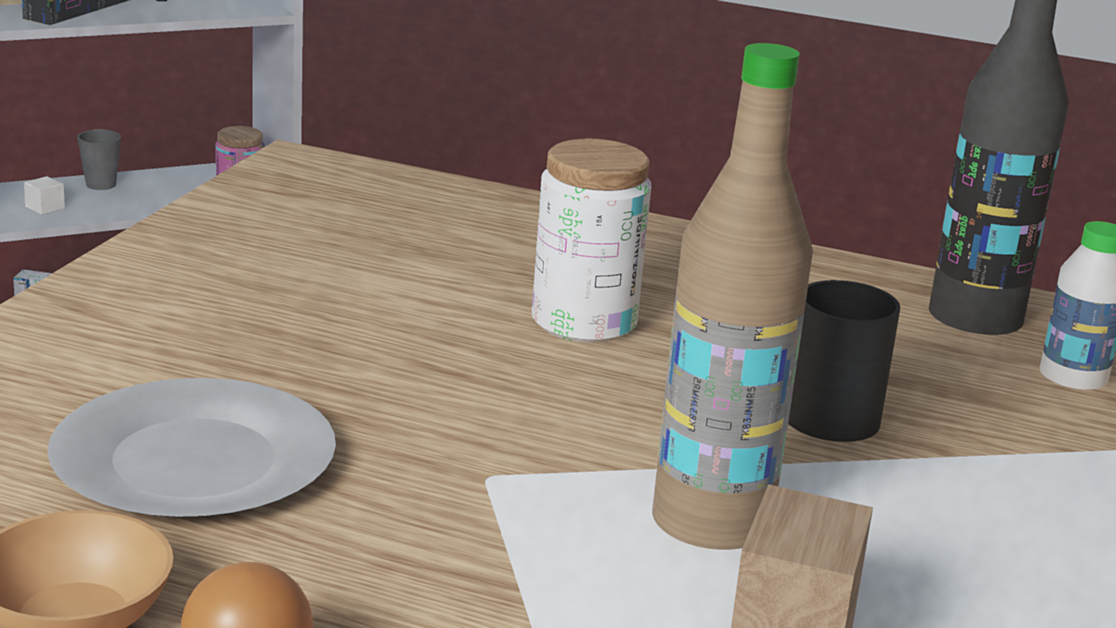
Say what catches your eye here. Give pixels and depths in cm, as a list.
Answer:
- mug [843, 360]: 116.0 cm
- plate [191, 447]: 110.7 cm

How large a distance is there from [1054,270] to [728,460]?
2.844 metres

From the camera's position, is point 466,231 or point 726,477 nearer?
point 726,477

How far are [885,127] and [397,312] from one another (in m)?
3.367

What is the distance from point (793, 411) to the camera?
1.196 meters

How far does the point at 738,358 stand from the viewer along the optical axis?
3.262ft

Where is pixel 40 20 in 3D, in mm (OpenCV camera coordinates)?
(-768, -435, 2564)

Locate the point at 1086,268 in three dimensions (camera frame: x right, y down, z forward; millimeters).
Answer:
(385, -33, 1259)

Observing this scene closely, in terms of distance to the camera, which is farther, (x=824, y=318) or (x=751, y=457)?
(x=824, y=318)

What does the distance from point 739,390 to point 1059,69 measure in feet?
1.516

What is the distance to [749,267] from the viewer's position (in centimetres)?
97.1

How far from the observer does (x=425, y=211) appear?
1517 mm

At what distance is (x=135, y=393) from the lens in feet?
3.764

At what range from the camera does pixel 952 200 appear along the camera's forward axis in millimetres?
1350

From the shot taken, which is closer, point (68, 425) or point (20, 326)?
point (68, 425)

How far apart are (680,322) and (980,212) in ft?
1.362

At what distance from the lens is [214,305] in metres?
1.311

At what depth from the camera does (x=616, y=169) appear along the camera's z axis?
1248 millimetres
